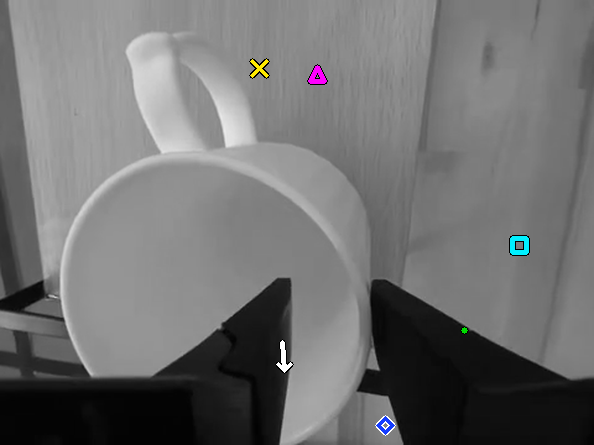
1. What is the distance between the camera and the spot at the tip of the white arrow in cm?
approx. 8.6 centimetres
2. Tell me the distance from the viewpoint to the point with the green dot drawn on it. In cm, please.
approx. 7.4 centimetres
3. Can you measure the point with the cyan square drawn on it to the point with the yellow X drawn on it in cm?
approx. 26.8 centimetres
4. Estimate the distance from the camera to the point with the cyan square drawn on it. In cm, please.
approx. 33.8 centimetres
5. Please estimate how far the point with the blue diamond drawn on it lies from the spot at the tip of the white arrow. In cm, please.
approx. 37.4 centimetres
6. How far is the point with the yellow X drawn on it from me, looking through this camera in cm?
approx. 19.6 centimetres
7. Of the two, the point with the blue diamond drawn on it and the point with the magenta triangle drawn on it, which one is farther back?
the point with the blue diamond drawn on it
